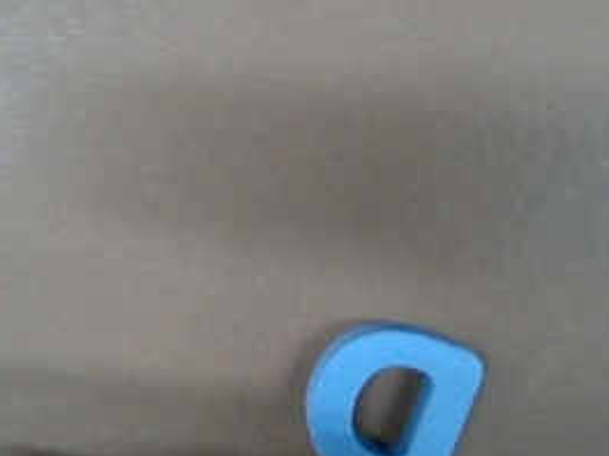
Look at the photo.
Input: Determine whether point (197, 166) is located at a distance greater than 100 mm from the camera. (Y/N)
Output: Y
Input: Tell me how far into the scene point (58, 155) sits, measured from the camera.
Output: About 16.4 cm.
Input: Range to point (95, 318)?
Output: Roughly 16.9 cm.
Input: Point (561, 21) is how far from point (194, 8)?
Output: I'd say 6.8 cm.
